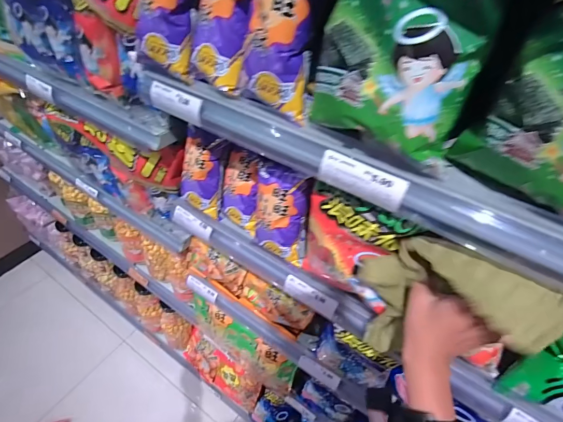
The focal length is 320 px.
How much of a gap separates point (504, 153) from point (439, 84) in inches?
3.22

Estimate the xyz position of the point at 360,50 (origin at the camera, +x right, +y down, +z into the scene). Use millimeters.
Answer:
(68, -138, 270)

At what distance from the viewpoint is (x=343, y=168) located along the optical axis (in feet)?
1.081

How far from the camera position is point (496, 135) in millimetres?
263

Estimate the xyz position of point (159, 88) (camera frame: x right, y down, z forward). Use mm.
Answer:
(-167, -167, 430)

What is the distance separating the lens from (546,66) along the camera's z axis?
22.2 cm

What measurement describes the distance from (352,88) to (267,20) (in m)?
0.109

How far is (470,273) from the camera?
302 millimetres

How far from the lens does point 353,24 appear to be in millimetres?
265

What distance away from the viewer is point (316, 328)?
71.9 cm

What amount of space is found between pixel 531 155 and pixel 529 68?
65 millimetres

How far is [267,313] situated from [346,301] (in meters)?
0.250

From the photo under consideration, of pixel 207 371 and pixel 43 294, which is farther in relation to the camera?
pixel 43 294

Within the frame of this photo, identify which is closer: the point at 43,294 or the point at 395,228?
the point at 395,228

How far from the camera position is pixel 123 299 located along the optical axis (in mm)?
1188

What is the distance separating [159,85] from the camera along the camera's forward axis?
43.0 cm

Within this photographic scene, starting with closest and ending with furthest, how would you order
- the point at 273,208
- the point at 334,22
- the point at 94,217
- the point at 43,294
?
the point at 334,22, the point at 273,208, the point at 94,217, the point at 43,294

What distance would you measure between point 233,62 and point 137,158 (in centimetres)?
33.9

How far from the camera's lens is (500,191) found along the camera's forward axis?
296 millimetres

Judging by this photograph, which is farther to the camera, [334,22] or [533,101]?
[334,22]

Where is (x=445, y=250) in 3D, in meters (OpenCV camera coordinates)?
(0.167, 0.040, 0.322)

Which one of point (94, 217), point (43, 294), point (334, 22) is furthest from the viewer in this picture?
point (43, 294)

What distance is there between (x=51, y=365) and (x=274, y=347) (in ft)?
5.928
